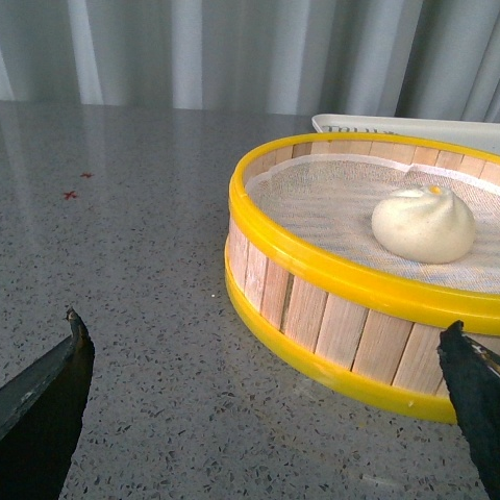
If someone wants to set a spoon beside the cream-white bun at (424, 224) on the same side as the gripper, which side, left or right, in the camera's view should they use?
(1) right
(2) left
(2)

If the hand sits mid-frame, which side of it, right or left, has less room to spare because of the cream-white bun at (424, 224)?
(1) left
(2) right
(2)

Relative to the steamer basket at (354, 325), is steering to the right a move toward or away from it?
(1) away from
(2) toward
(2)

